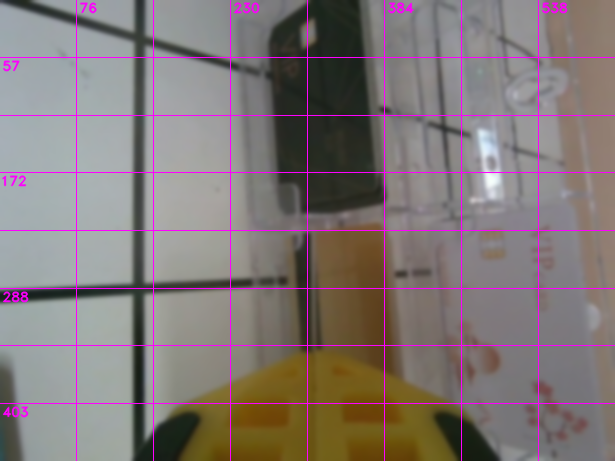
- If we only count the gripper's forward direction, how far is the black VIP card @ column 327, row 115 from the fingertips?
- 9.4 cm.
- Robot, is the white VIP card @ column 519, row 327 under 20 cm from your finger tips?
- Yes.
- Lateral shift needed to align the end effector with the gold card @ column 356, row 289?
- 1.7 cm right.
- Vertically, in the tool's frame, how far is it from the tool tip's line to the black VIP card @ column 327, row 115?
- 4.6 cm up.
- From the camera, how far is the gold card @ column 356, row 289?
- 14.6 cm.
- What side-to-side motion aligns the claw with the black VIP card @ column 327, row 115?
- 0.6 cm right.
